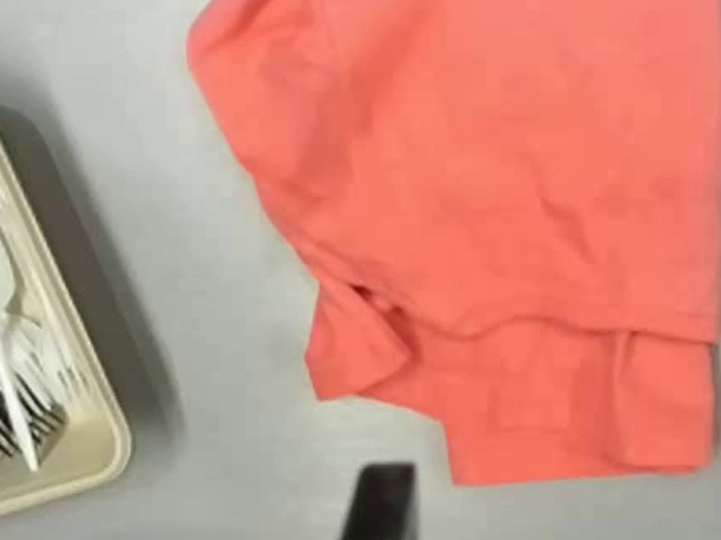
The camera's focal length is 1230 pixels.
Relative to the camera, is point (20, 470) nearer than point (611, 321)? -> no
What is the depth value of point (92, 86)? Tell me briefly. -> 665 millimeters.
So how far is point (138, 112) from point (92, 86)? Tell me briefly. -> Around 27 millimeters, point to point.
